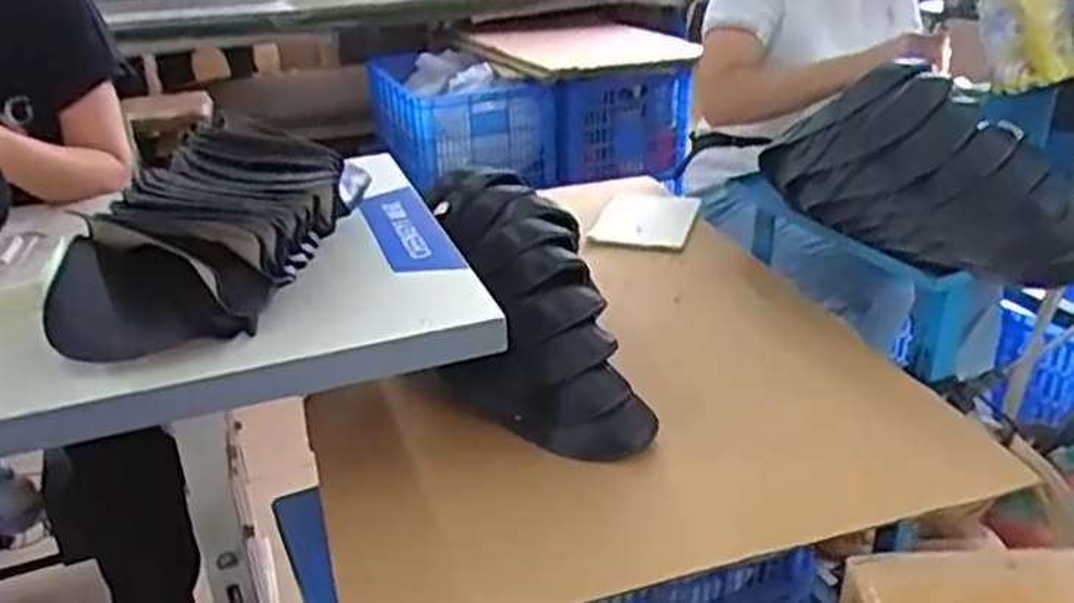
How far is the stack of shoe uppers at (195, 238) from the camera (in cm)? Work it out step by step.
Endpoints: (281, 131), (101, 362)
True size ≈ 28.8 cm
Apparent size = √((281 − 101)² + (362 − 131)²) = 293 px
Focal length ≈ 900 px
Distance from the camera = focal length × true size / apparent size = 900 × 28.8 / 293 = 88.5 cm
